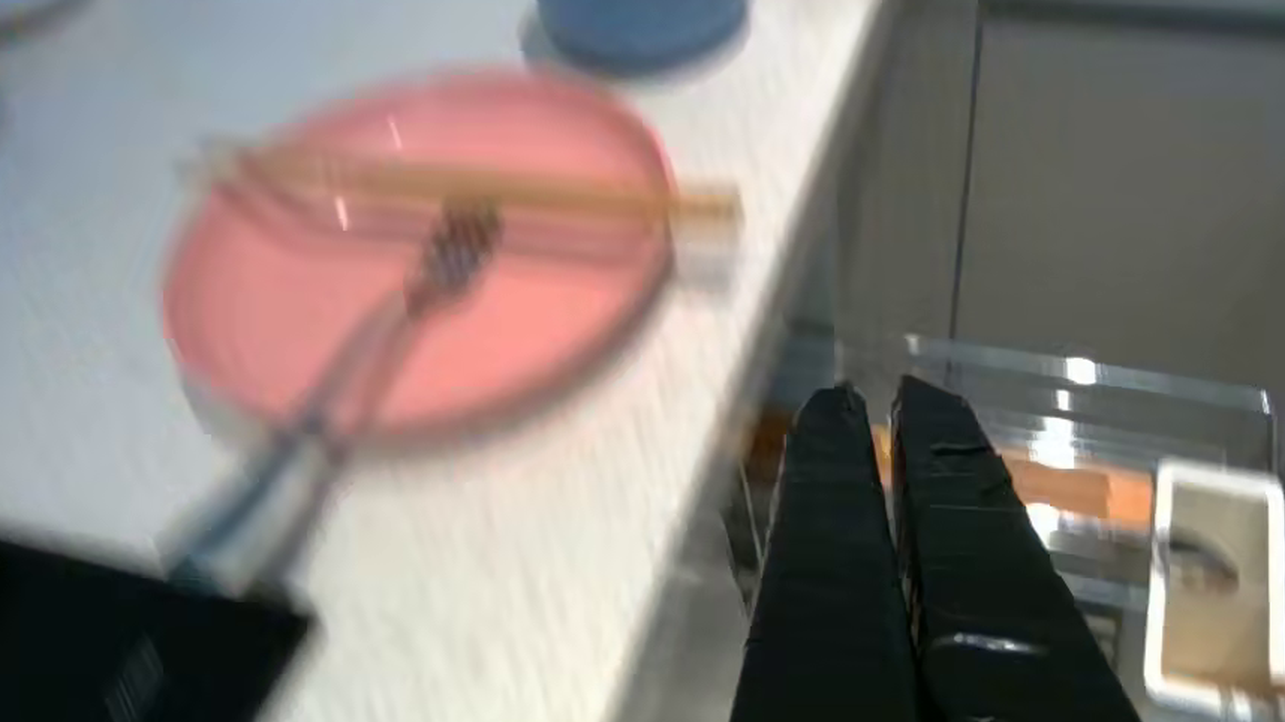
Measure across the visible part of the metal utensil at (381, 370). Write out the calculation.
Real size ~ 17.3 cm
Edges: (200, 588), (497, 232)
Size in pixels = sqrt((497 - 200)**2 + (588 - 232)**2) = 464 px
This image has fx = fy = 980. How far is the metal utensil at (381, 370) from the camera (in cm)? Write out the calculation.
Distance from the camera = focal length * real size / size in pixels = 980 * 17.3 / 464 = 36.5 cm
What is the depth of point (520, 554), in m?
0.324
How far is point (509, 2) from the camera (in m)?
0.507
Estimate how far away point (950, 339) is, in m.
0.835
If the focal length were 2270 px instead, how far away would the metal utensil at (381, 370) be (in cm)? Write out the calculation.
Distance from the camera = focal length * real size / size in pixels = 2270 * 17.3 / 464 = 84.6 cm
